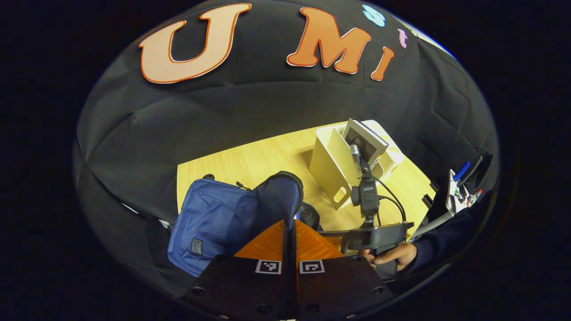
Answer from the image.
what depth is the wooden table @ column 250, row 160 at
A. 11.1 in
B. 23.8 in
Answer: B
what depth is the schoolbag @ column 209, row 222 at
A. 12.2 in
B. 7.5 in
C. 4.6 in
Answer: A
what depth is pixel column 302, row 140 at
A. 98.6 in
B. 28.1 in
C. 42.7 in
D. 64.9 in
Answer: B
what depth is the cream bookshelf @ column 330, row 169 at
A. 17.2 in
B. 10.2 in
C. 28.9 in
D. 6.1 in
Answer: A
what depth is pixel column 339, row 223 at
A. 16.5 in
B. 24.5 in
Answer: A
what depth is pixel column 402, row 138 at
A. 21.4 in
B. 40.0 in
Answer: B
